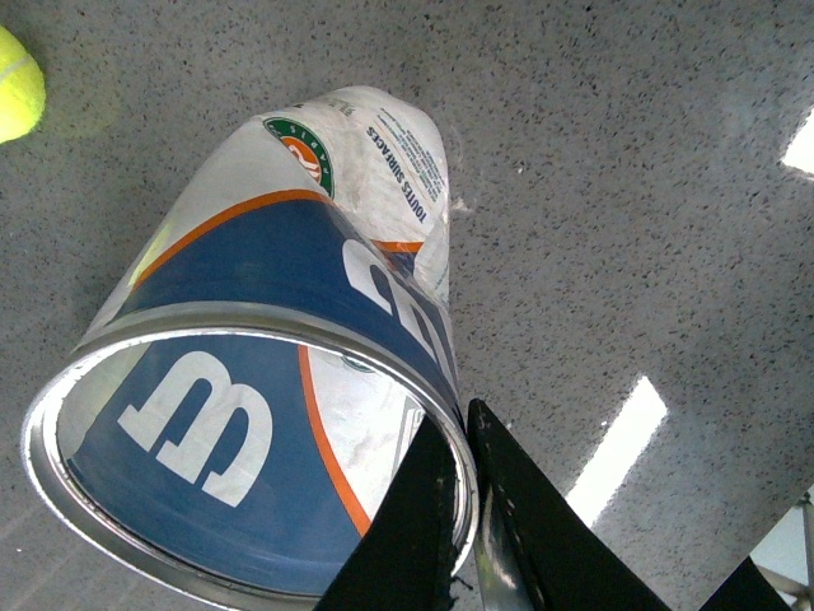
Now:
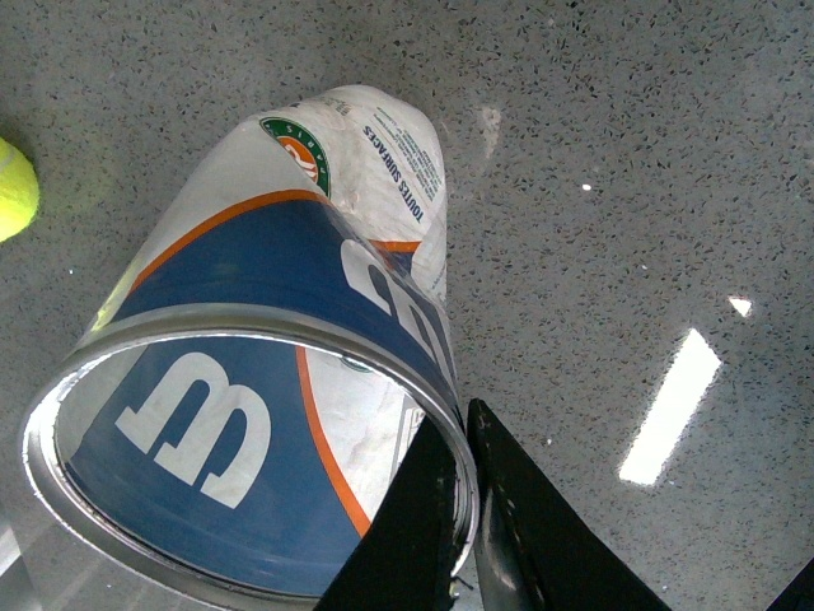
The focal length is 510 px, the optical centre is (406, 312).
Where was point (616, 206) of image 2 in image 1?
[601, 199]
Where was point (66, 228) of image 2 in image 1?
[64, 147]
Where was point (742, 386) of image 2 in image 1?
[691, 388]
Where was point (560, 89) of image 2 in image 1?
[566, 83]
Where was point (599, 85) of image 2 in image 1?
[601, 85]
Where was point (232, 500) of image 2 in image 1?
moved
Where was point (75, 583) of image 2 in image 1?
out of view
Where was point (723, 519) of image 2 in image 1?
[659, 523]
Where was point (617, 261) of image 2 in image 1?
[596, 252]
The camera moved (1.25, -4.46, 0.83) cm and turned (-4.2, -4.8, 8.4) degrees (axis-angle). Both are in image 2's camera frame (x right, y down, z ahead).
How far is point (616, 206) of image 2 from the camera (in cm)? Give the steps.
In image 1: (601, 199)
Lens distortion: small
Corrected for the turn = (601, 199) rotated by (4.2, 4.8, -8.4) degrees = (634, 122)
Disparity in y = 122 − 206 = -84 px
Pixels from centre = 122 − 312 = -190 px
Depth = (focal length × move down − pixels from centre × move ahead) ÷ disparity = (510 × (-4.46) − (-190) × 0.83) ÷ (-84) = (-2274.6 − (-157.7)) ÷ (-84) = -2116.9 ÷ (-84) = 25.2 cm
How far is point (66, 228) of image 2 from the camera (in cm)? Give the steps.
In image 1: (64, 147)
Lens distortion: small
Corrected for the turn = (64, 147) rotated by (4.2, 4.8, -8.4) degrees = (94, 162)
Disparity in y = 162 − 228 = -66 px
Pixels from centre = 162 − 312 = -150 px
Depth = (focal length × move down − pixels from centre × move ahead) ÷ disparity = (510 × (-4.46) − (-150) × 0.83) ÷ (-66) = (-2274.6 − (-124.5)) ÷ (-66) = -2150.1 ÷ (-66) = 32.6 cm
